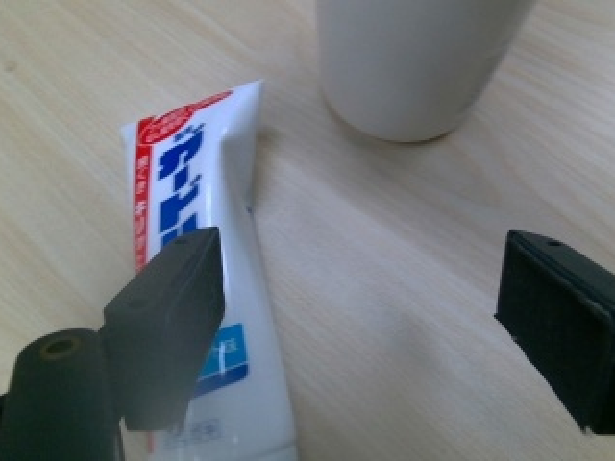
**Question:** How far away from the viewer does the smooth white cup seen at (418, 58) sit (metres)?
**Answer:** around 0.124 m

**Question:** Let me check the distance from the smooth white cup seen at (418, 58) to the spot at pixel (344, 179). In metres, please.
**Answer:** around 0.058 m

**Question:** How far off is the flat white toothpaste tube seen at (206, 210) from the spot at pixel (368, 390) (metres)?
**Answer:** around 0.082 m

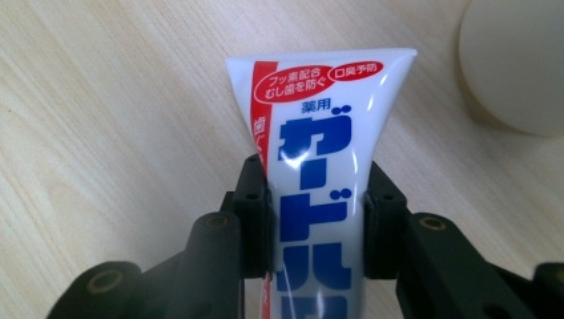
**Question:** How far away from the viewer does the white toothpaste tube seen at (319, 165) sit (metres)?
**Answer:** around 0.080 m

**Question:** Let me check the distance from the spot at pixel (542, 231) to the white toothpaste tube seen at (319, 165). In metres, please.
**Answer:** around 0.108 m

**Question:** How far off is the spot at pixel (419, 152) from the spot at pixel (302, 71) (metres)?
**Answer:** around 0.066 m

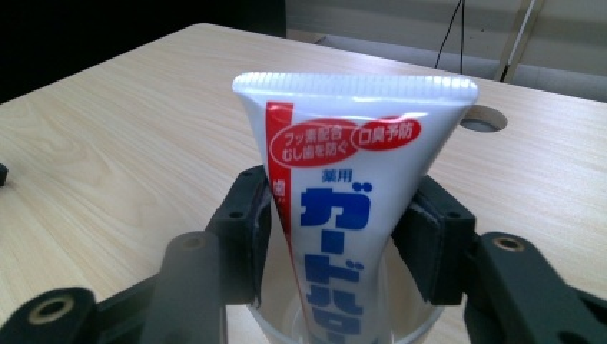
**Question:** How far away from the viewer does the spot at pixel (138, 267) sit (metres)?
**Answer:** around 0.222 m

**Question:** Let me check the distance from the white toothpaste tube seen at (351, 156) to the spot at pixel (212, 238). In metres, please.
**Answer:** around 0.036 m

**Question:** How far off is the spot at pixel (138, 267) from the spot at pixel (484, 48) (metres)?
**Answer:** around 1.424 m

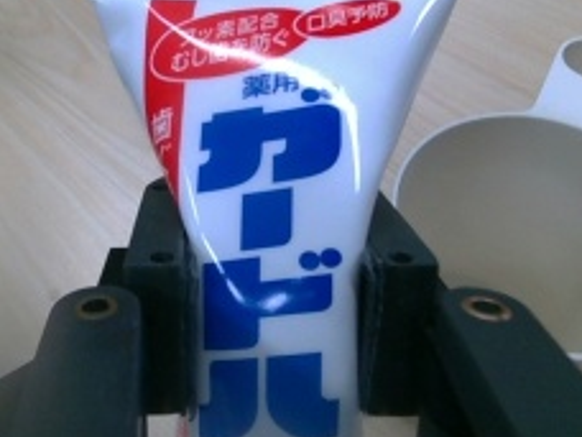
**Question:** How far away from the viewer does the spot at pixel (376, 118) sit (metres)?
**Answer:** around 0.081 m

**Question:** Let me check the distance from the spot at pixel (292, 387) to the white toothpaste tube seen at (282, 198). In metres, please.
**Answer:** around 0.027 m

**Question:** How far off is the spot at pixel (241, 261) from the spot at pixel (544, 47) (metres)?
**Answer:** around 0.314 m

